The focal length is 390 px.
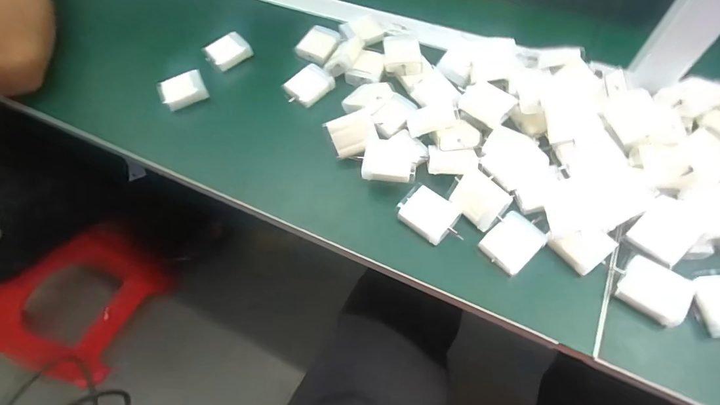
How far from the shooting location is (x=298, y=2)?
55.6 cm

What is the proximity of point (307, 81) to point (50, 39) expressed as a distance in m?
0.35

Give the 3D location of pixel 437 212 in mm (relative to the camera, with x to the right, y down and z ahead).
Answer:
(73, 10, 364)

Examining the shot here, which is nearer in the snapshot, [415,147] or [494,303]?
[494,303]

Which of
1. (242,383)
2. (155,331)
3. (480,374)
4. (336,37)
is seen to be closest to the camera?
(336,37)

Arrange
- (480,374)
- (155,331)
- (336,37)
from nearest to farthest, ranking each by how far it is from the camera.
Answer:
(336,37) < (480,374) < (155,331)

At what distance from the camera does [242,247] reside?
1.23 metres

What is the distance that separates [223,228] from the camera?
3.868 feet

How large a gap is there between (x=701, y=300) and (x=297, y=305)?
4.044 feet

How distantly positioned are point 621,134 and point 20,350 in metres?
1.06

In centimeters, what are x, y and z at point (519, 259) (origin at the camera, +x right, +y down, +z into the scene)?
(14.0, 5.1, 34.1)

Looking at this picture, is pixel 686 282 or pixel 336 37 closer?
pixel 686 282

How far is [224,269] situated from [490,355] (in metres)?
0.89

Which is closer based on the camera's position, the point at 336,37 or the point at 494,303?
the point at 494,303

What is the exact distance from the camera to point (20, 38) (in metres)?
0.46

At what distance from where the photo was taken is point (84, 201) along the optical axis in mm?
831

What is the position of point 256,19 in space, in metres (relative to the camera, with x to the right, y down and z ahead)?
(-0.145, -0.254, 0.538)

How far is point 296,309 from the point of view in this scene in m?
1.40

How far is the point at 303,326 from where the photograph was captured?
1.41 meters

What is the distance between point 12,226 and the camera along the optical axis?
669 mm

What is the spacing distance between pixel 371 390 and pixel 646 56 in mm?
474

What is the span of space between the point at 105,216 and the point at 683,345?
104.5cm

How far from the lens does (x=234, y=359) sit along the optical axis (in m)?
1.32
